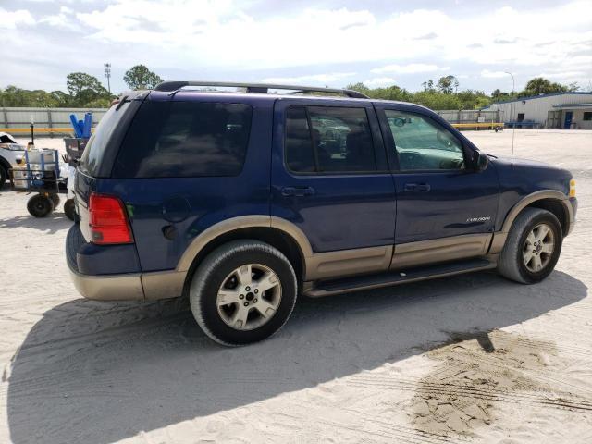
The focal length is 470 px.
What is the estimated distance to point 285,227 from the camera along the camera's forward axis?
3602 millimetres

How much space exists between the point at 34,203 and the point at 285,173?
6.69 meters

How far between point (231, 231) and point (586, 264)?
4.59 m

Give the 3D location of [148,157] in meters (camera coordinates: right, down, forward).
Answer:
(-1.01, -0.44, 3.22)

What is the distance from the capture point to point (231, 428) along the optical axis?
2729 mm

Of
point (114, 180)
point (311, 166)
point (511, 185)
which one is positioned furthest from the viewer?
point (511, 185)

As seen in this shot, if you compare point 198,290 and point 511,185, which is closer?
point 198,290

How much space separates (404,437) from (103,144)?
273 centimetres

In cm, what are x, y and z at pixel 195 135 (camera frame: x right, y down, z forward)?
(-72, -62, 338)

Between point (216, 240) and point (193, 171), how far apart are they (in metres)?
0.54

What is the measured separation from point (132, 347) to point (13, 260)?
3158 mm

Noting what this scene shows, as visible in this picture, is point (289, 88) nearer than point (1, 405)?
No

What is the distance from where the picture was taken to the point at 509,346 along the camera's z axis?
3697mm

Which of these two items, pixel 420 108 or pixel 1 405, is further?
pixel 420 108

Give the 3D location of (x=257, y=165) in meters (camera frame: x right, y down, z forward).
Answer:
(-0.29, -0.42, 3.53)

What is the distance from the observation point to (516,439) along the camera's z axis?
8.63ft

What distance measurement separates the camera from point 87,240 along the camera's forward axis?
3.29 metres

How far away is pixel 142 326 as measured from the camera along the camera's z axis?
4.04 meters

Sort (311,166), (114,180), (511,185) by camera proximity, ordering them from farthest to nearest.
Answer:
1. (511,185)
2. (311,166)
3. (114,180)

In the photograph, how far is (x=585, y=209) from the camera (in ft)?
29.1

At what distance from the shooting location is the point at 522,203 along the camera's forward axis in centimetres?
472

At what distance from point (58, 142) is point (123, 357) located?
27386mm

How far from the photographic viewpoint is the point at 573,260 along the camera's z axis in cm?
587
